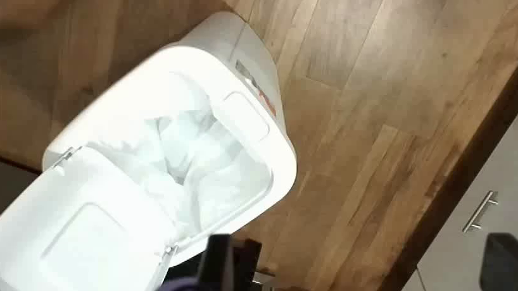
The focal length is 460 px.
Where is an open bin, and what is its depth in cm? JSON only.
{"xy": [280, 162], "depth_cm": 75.1}
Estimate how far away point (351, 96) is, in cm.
126.7
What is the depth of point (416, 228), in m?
1.481
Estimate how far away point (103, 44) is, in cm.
124.0
